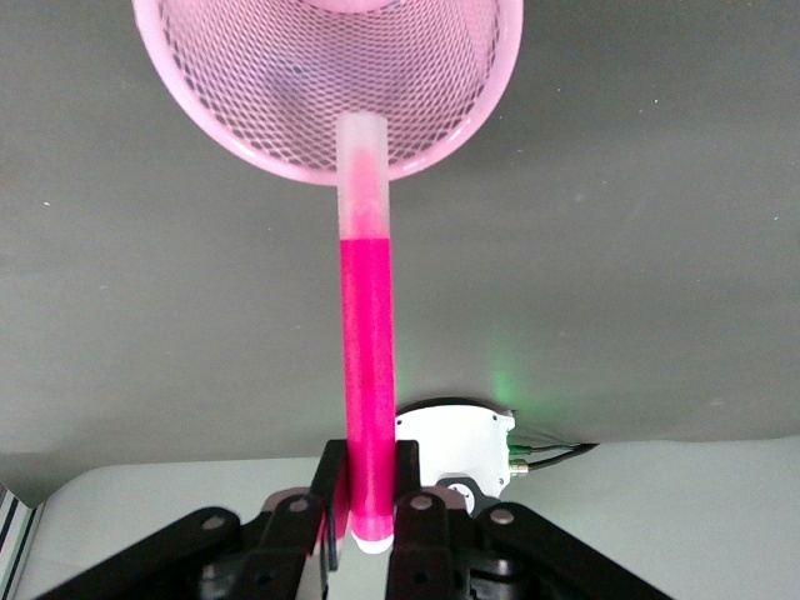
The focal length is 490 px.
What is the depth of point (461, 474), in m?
0.560
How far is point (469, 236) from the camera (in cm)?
33.3
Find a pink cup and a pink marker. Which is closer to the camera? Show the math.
Pink cup: pixel (329, 75), depth: about 17.6 cm
Pink marker: pixel (366, 325), depth: about 13.6 cm
Depths: 13.6 < 17.6
Closer to the camera: pink marker
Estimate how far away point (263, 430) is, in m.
0.678
